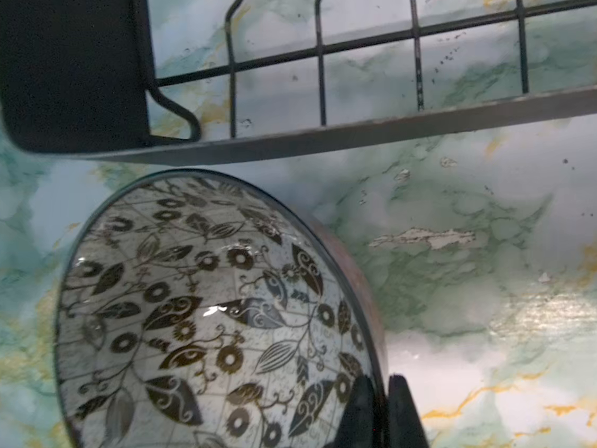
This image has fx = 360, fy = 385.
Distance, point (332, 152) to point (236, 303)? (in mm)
Around 70 millimeters.
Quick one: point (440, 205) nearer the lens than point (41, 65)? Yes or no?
No.
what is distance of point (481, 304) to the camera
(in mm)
Around 139 millimeters.
